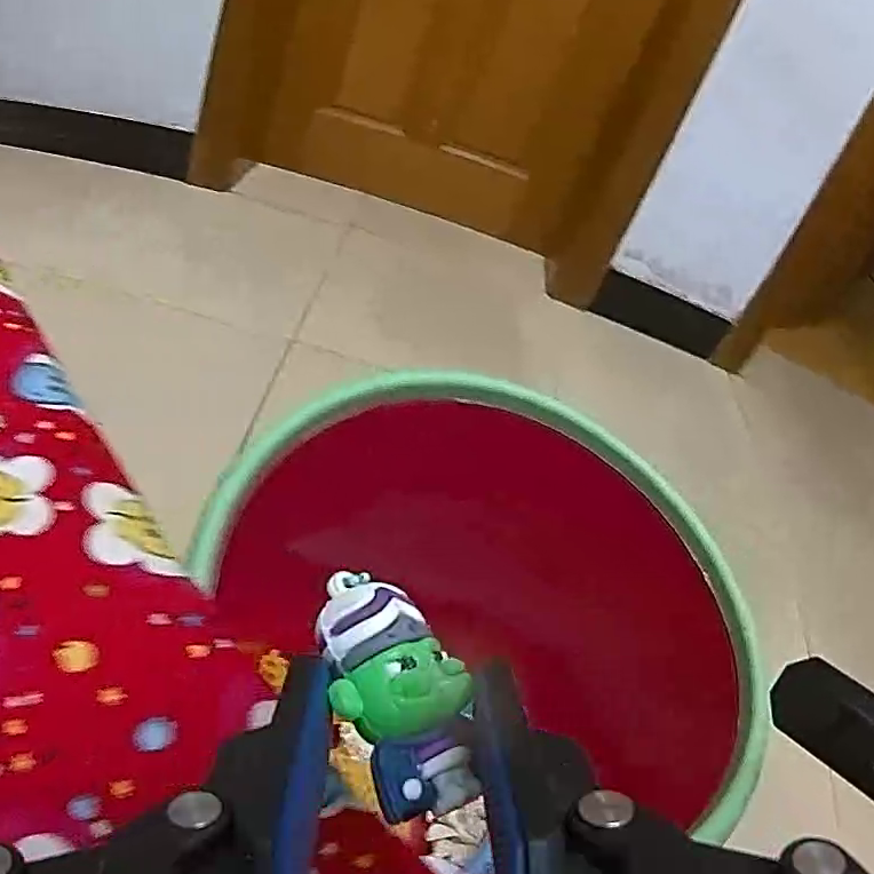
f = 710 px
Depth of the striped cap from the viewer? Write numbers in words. Twelve centimetres.
